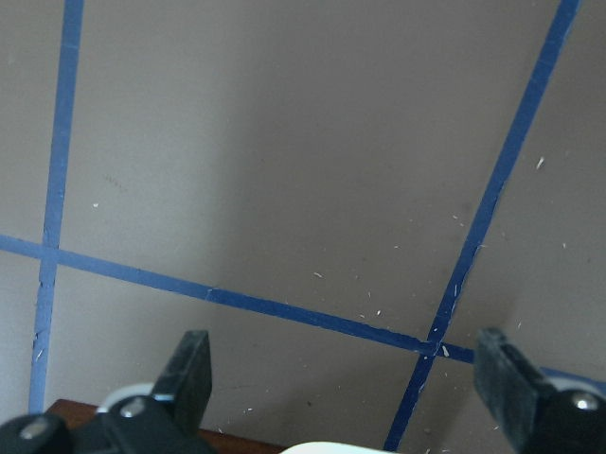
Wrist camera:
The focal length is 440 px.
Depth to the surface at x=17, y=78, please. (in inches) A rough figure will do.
9
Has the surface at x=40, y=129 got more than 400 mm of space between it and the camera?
nope
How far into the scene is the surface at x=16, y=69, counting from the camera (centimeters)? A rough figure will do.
24
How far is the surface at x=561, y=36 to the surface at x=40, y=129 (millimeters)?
281
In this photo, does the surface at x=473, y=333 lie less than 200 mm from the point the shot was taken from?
nope
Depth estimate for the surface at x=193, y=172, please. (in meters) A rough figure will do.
0.25
